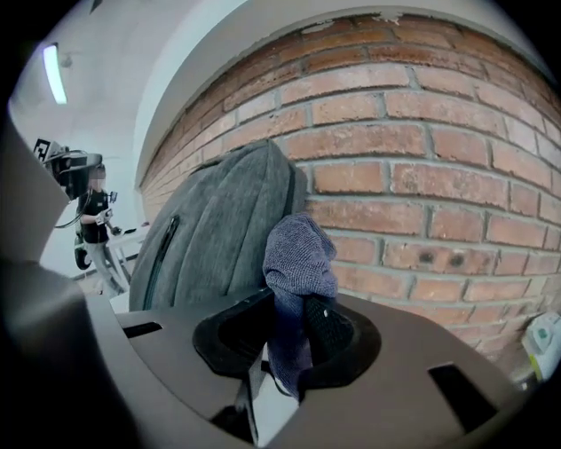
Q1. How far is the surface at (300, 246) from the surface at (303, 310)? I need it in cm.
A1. My estimate is 4.8 cm.

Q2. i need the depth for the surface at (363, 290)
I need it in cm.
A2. Roughly 20.7 cm from the viewpoint.

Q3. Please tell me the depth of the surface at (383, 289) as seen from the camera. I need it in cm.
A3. That's 18.4 cm.

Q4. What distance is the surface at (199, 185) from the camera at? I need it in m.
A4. It's about 0.124 m away.

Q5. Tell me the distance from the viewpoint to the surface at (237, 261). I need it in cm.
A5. 10.2 cm from the camera.

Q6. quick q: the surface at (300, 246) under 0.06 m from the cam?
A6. No

